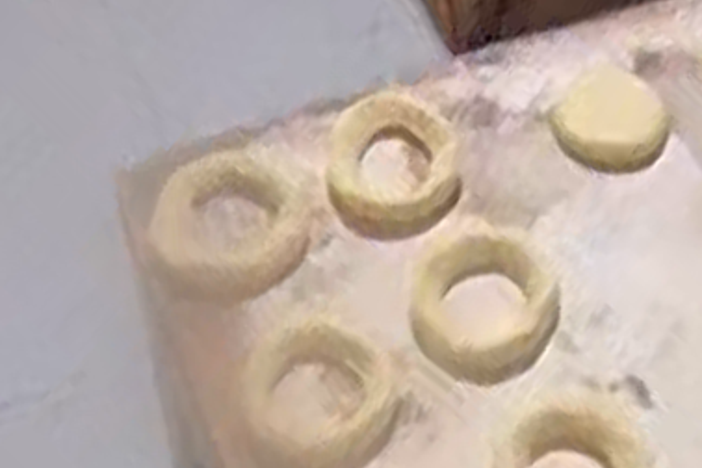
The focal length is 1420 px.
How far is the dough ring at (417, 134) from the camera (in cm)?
58.3
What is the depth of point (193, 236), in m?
0.550
